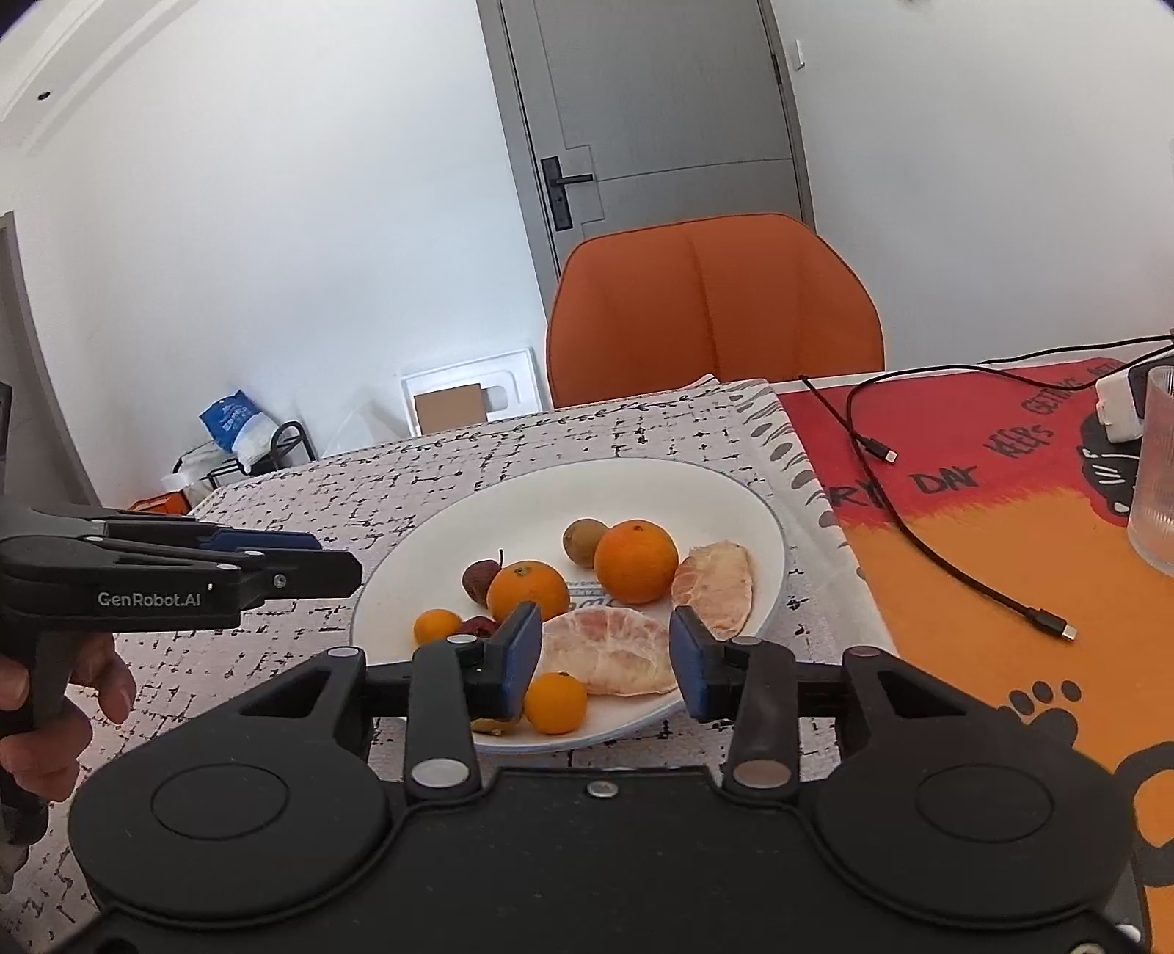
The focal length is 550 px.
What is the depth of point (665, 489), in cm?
30.4
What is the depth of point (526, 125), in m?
1.373
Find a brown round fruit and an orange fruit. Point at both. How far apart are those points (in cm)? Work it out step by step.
Brown round fruit: at (580, 538), depth ~ 28.4 cm
Orange fruit: at (637, 558), depth ~ 24.5 cm
Difference in the image plane ~ 2.8 cm
Depth difference = 28.4 - 24.5 = 3.9 cm
Straight-line distance = sqrt(difference in the image plane**2 + depth difference**2) = sqrt(2.8**2 + 3.9**2) = 4.8 cm
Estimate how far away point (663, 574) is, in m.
0.245
